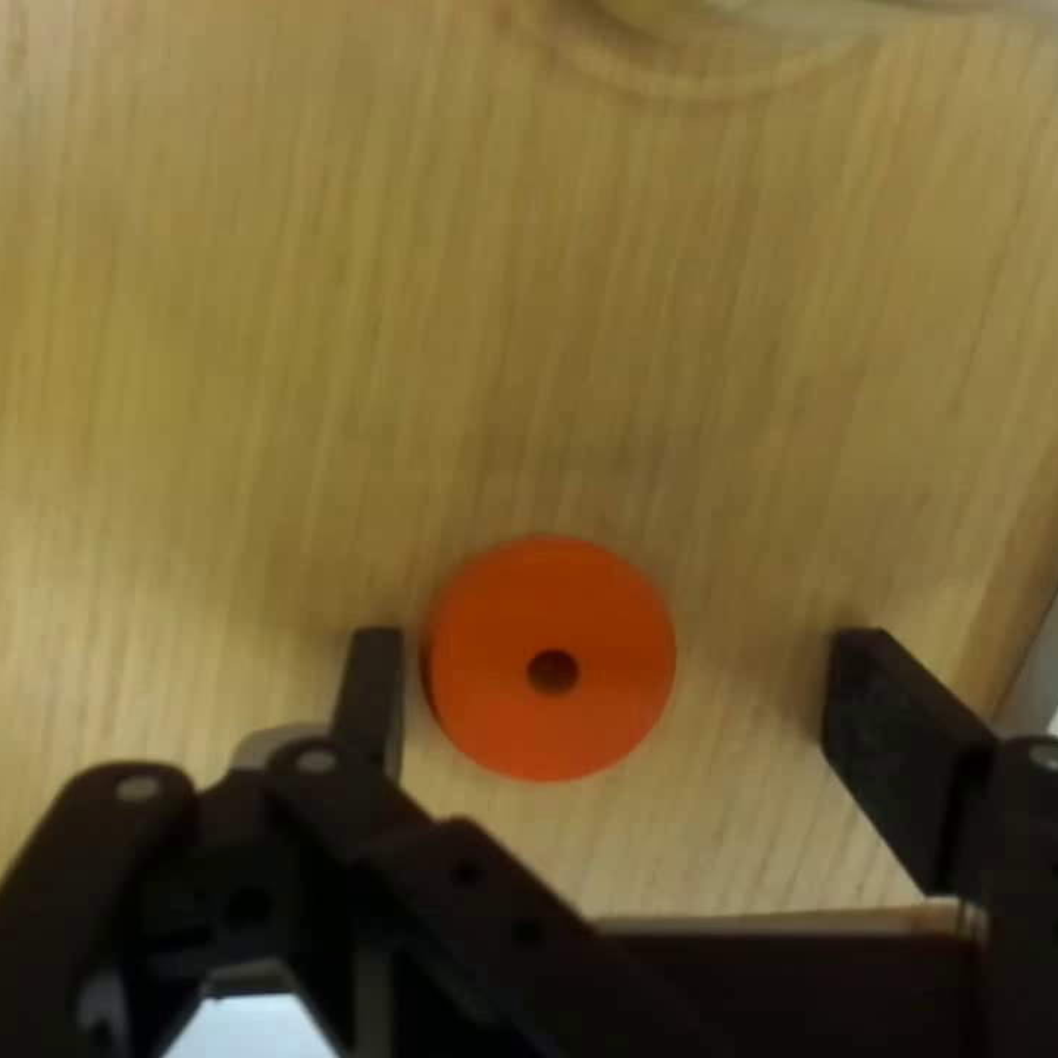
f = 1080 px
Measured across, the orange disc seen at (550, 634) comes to 4 cm.
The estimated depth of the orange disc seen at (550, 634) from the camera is 15 cm.
